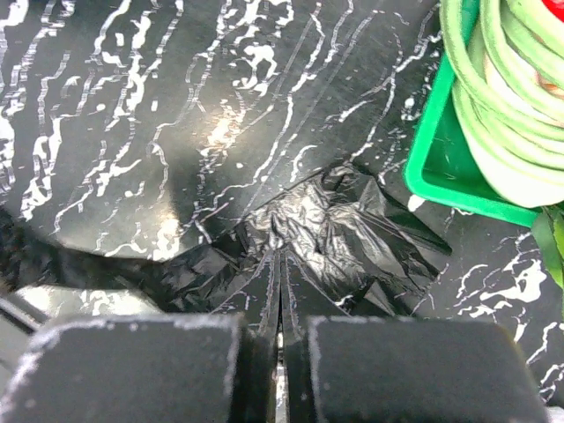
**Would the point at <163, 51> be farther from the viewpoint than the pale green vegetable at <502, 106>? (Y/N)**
Y

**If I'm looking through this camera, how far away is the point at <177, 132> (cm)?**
33.8 centimeters

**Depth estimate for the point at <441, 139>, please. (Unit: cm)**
29.4 centimeters

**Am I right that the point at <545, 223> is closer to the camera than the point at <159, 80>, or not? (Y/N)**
Y

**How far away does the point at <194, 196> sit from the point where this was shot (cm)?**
34.9 centimeters

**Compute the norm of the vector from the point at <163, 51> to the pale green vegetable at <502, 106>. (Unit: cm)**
28.7 centimeters

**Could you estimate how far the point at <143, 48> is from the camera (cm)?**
32.6 centimeters

